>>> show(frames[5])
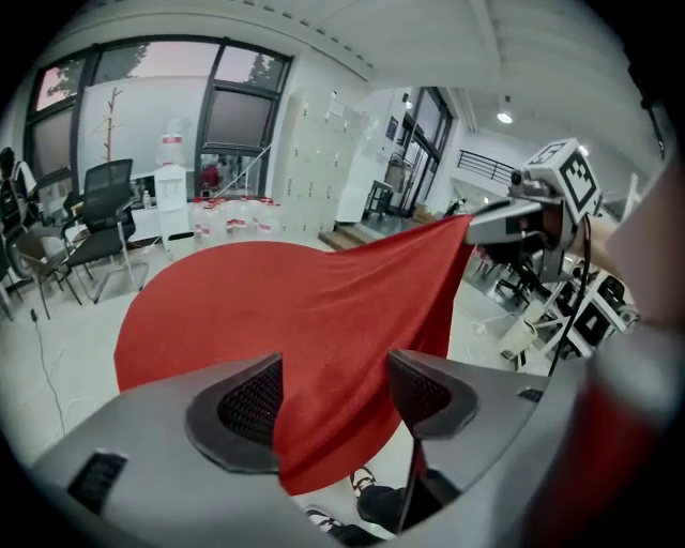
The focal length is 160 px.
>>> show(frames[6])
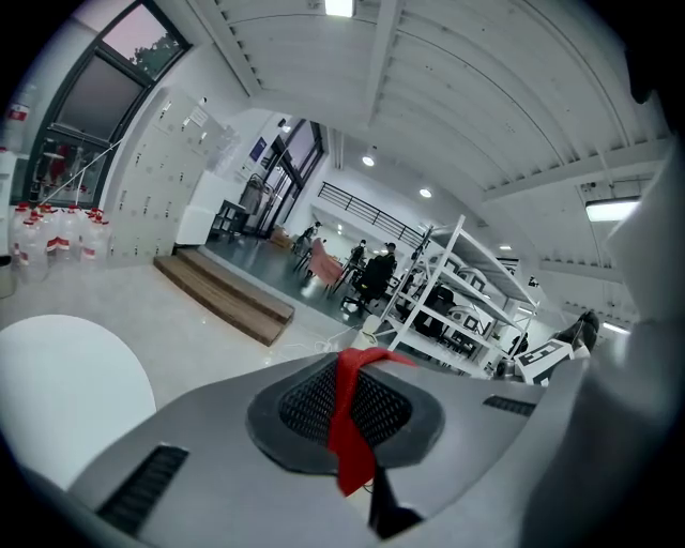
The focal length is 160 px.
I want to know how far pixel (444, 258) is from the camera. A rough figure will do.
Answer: approximately 1.3 metres
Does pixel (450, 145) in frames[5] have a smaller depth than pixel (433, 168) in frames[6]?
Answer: no
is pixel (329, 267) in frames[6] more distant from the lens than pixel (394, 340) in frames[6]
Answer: yes
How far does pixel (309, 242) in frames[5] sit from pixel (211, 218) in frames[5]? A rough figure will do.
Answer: approximately 1.2 metres
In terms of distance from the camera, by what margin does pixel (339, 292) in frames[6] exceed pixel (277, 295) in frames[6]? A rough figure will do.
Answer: approximately 1.5 metres
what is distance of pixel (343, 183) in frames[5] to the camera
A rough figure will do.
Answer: approximately 2.0 metres
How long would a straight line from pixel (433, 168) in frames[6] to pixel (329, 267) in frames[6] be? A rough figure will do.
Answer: approximately 2.1 metres
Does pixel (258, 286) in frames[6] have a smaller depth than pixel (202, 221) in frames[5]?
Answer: no
